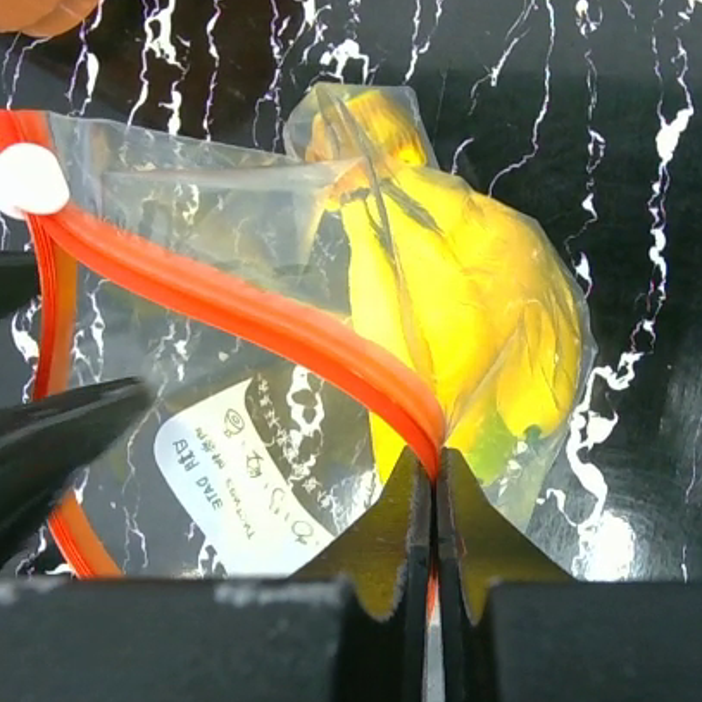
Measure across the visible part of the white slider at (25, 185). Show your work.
Actual span ≈ 1.6 cm
Endpoints: (8, 147), (38, 214)
Span in the image = √((38 − 8)² + (214 − 147)²) = 73 px
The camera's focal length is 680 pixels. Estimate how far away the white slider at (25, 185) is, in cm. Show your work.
Distance = focal length × actual span ÷ span in the image = 680 × 1.6 ÷ 73 = 14.9 cm
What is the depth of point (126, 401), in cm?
17.8
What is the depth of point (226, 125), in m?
0.42
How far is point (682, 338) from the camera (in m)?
0.35
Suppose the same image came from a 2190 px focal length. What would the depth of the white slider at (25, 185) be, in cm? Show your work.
Distance = focal length × actual span ÷ span in the image = 2190 × 1.6 ÷ 73 = 48.0 cm
